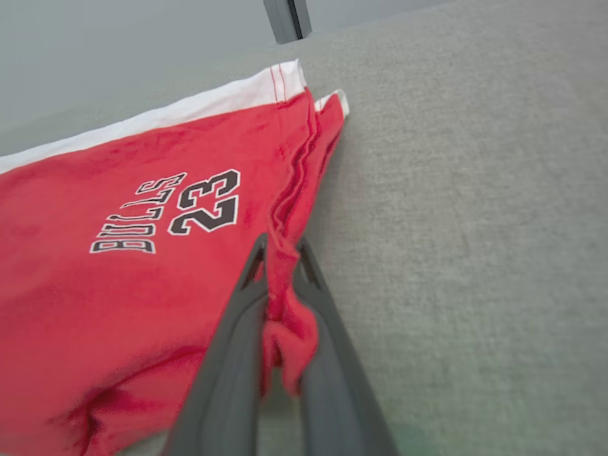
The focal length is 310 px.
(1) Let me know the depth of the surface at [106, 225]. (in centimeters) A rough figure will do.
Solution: approximately 14 cm
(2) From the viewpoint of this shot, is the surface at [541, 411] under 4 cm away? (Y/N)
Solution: N
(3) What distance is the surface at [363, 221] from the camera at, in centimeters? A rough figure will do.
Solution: approximately 12 cm
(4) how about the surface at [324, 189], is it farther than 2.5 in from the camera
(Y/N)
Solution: Y
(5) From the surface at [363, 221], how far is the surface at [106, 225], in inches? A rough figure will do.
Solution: approximately 5 in
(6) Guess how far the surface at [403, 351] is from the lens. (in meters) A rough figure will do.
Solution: approximately 0.09 m
